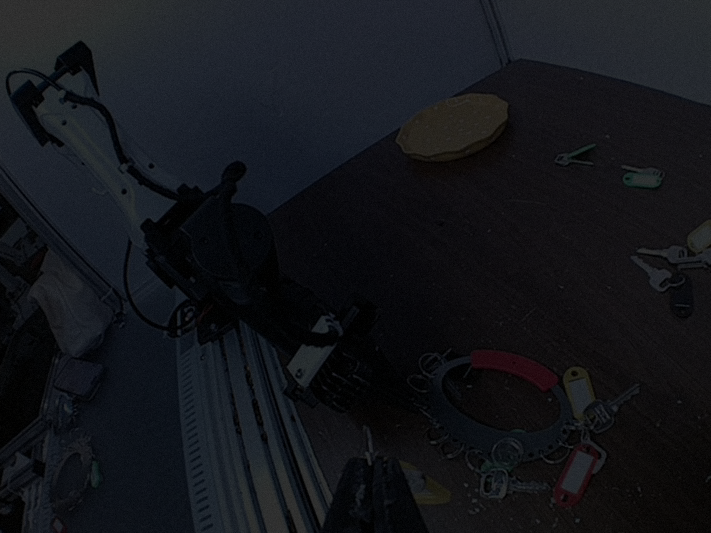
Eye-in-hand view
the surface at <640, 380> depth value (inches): 10.0
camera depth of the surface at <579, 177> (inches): 17.1
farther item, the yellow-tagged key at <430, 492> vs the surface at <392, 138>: surface at <392, 138>
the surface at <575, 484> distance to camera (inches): 8.9
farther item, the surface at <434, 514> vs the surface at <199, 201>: surface at <199, 201>
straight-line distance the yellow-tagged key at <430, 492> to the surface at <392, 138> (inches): 24.0
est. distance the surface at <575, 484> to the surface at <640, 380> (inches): 3.9
